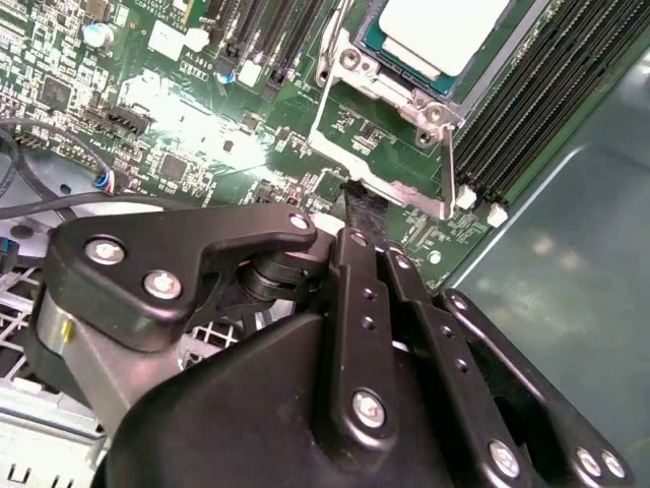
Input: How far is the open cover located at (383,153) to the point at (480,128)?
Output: Best guess: 4.7 centimetres.
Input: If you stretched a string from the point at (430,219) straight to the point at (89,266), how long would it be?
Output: About 18.1 centimetres.
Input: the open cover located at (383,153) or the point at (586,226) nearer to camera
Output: The point at (586,226) is closer to the camera.
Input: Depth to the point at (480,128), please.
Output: I'd say 19.2 centimetres.
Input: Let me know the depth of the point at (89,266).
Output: About 6.6 centimetres from the camera.
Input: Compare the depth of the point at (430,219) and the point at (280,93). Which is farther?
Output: The point at (430,219) is deeper.
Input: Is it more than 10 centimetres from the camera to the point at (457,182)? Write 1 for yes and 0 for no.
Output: 1
